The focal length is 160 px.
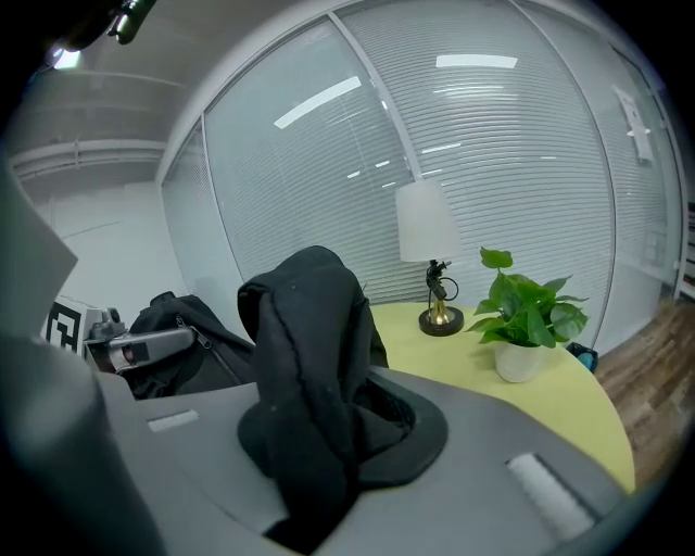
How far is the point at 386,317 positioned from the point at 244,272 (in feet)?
2.93

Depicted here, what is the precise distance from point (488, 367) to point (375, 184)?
67.6 centimetres

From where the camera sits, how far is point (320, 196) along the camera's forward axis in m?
0.67

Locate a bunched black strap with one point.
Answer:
[308, 357]

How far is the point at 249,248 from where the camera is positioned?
0.88m

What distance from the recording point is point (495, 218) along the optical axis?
48.0 centimetres

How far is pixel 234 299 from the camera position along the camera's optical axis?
1.07 meters

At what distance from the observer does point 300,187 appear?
68.1cm

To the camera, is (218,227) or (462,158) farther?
(218,227)

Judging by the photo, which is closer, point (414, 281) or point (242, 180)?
point (414, 281)

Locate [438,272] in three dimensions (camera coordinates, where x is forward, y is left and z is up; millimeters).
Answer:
(401, -239, 18)

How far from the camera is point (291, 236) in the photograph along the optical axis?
0.77 metres

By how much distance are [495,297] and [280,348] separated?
14.30 inches

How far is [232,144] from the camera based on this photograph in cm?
70.3

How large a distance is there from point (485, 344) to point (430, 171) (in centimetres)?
59.5

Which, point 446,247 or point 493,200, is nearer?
point 446,247

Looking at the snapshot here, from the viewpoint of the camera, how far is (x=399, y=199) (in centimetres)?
36.1

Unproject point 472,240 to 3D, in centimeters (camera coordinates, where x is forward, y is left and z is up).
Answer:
(53.5, -48.3, 14.9)
